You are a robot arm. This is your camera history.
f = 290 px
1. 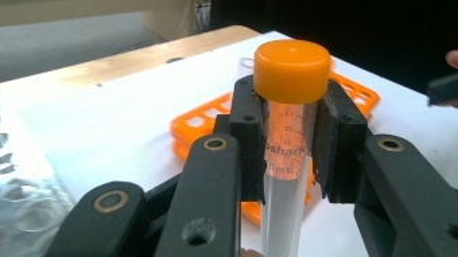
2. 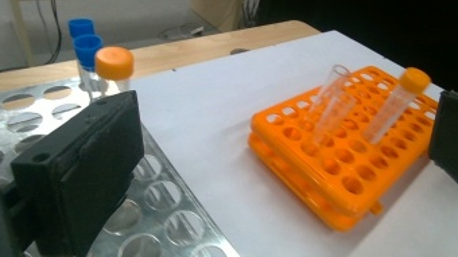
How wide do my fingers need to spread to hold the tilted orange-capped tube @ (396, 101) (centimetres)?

1.7 cm

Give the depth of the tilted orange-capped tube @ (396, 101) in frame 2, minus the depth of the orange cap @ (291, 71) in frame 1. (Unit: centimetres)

16.0 cm

